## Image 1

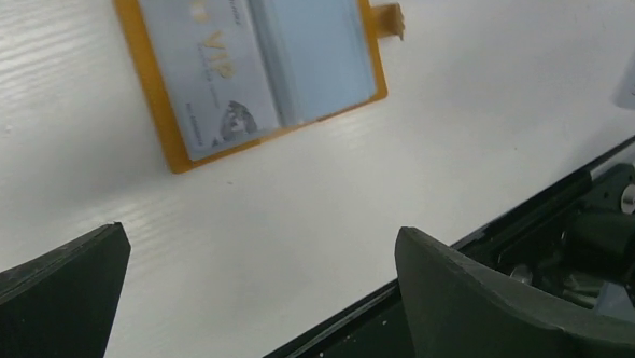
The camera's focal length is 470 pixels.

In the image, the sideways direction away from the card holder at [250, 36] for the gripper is right.
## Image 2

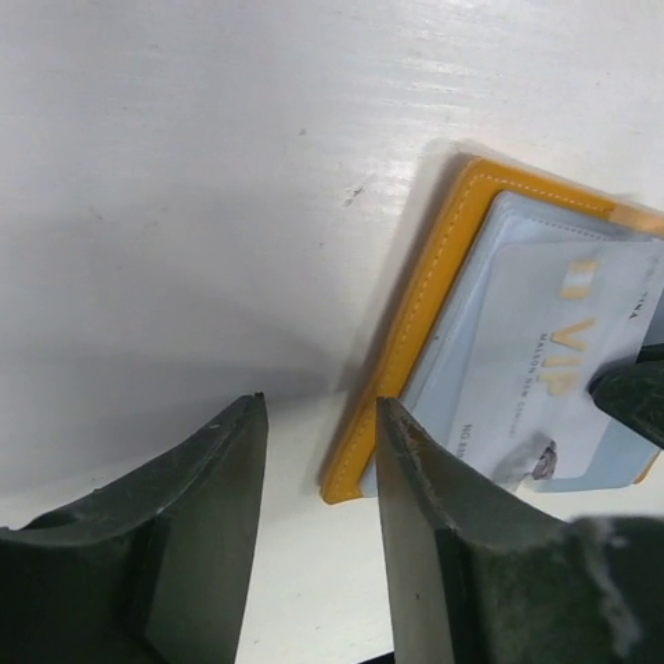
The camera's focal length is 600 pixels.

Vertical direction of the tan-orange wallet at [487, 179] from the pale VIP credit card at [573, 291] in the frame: up
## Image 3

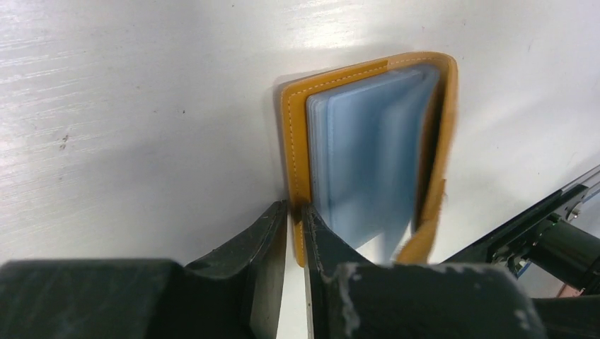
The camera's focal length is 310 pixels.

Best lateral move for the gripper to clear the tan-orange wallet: left.
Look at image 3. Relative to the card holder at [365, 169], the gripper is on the left.
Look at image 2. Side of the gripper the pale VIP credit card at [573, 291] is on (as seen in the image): right
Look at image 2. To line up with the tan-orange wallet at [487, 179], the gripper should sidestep right.
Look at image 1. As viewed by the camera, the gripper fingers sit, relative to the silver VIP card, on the right.
